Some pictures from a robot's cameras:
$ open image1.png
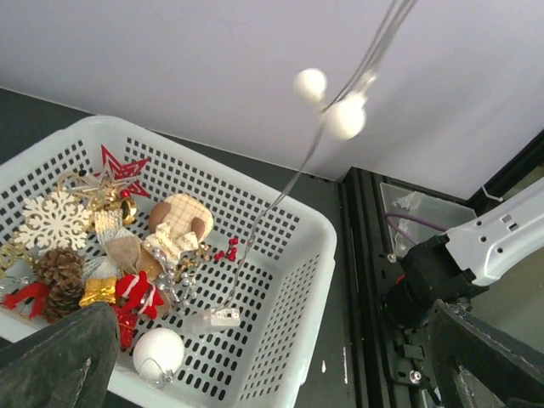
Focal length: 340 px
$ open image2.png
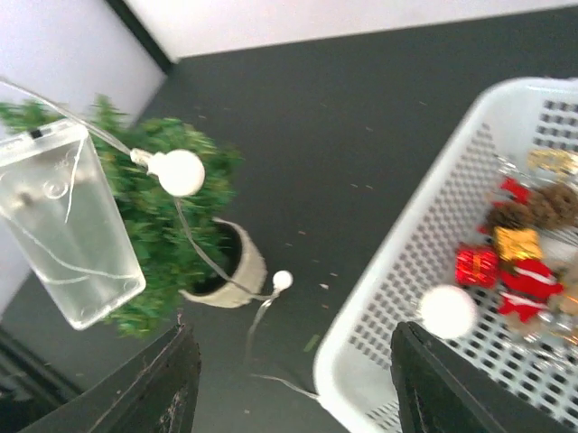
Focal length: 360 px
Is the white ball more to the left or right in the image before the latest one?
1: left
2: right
1

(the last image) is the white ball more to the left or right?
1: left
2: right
2

